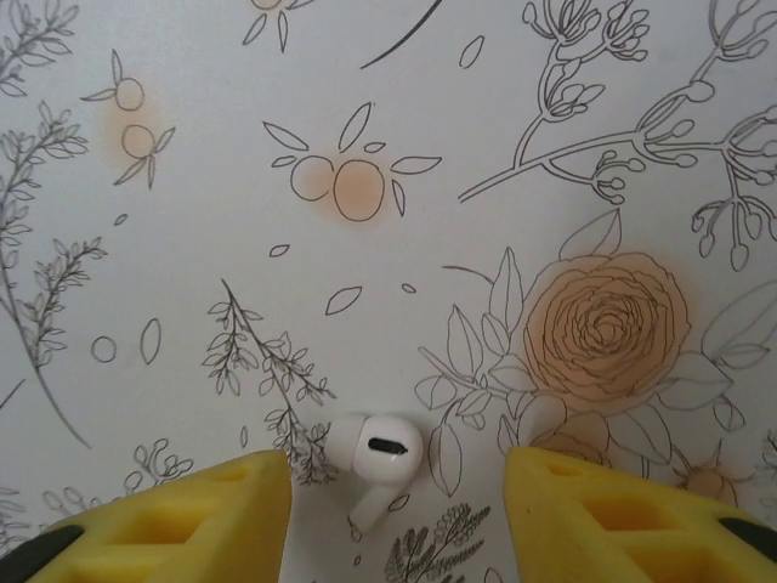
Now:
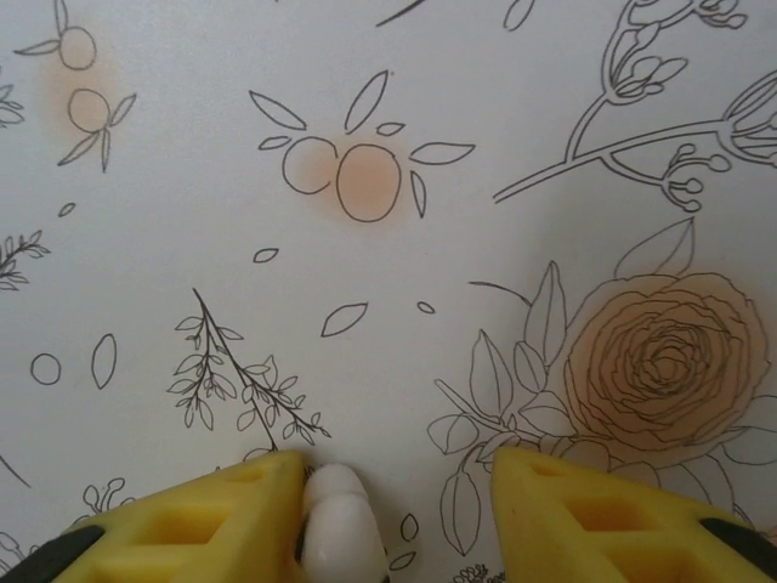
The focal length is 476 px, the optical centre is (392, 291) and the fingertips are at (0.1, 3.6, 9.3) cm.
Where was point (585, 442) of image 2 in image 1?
[545, 396]
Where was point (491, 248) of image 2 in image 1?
[458, 238]
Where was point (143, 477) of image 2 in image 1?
[182, 438]
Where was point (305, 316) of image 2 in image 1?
[312, 298]
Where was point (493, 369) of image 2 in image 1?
[465, 337]
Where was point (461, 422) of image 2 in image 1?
[442, 382]
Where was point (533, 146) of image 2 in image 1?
[487, 156]
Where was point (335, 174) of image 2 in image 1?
[332, 184]
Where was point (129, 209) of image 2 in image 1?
[170, 217]
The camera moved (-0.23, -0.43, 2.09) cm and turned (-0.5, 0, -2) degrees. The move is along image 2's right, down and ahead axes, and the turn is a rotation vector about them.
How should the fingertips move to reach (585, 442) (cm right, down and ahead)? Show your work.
Same point in image 1: (545, 396)
Lens distortion: small
Without the rotation = (545, 396) rotated by (0.5, 0, 2) degrees = (541, 397)
Disparity in y = 397 - 442 = -45 px
Pixels from centre = 397 - 291 = 106 px
Depth = (focal length * move down - pixels from centre * move ahead) / disparity = (476 * (-0.43) - 106 * 2.09) / (-45) = (-204.68 - 221.54) / (-45) = -426.22 / (-45) = 9.5 cm
Right of the camera = (x - centre x) * depth / focal length = (585 - 392) * 9.5 / 476 = 3.9 cm
Down from the camera = (y - centre y) * depth / focal length = (442 - 291) * 9.5 / 476 = 3.0 cm
From the fingertips = (right, down, depth) - fingertips = (3.9, 3.0, 9.5) - (0.1, 3.6, 9.3) = (3.8, -0.6, 0.2) cm
Between the fingers? maybe
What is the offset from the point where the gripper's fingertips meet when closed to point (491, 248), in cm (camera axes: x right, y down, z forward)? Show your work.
Same point in image 1: (458, 238)
Lens distortion: small
Without the rotation = (458, 238) rotated by (0.5, 0, 2) degrees = (460, 236)
Disparity in x = 460 - 491 = -31 px
Pixels from centre = 460 - 392 = 68 px
Depth = (focal length * move right - pixels from centre * move ahead) / disparity = (476 * (-0.23) - 68 * 2.09) / (-31) = (-109.48 - 142.12) / (-31) = -251.6 / (-31) = 8.1 cm
Right of the camera = (x - centre x) * depth / focal length = (491 - 392) * 8.1 / 476 = 1.7 cm
Down from the camera = (y - centre y) * depth / focal length = (248 - 291) * 8.1 / 476 = -0.7 cm
From the fingertips = (right, down, depth) - fingertips = (1.7, -0.7, 8.1) - (0.1, 3.6, 9.3) = (1.6, -4.3, -1.2) cm
Between the fingers? no
